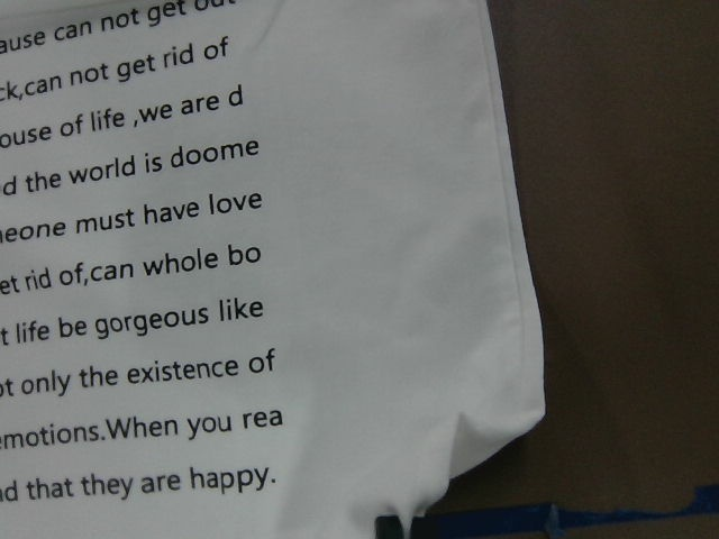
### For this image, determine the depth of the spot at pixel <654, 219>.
196 millimetres

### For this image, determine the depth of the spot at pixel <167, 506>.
212 millimetres

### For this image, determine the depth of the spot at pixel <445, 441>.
199 millimetres

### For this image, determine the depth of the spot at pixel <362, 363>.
206 millimetres

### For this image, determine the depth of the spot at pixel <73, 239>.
224 millimetres

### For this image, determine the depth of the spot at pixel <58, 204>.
226 millimetres

